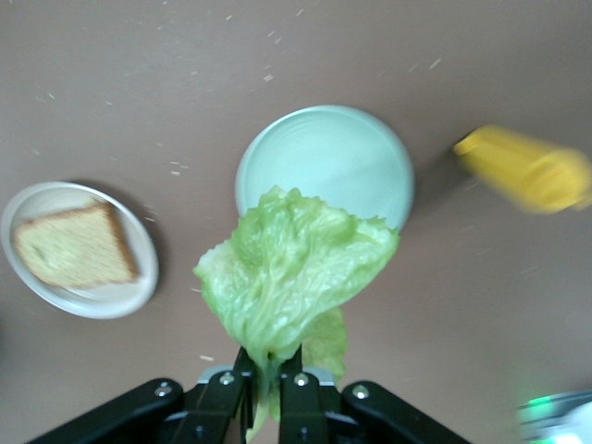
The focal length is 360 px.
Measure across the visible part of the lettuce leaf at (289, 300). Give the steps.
True size ≈ 7.0 cm
Edges: (199, 262), (344, 324)
Size in the image = √((344 − 199)² + (324 − 262)²) = 158 px
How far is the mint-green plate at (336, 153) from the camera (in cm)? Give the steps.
True size ≈ 19.0 cm
Edges: (243, 156), (412, 171)
Size in the image = √((412 − 243)² + (171 − 156)²) = 170 px
Distance = focal length × true size / size in the image = 360 × 19.0 / 170 = 40.2 cm
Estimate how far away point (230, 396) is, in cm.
10.8
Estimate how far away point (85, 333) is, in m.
0.56
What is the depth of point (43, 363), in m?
0.59
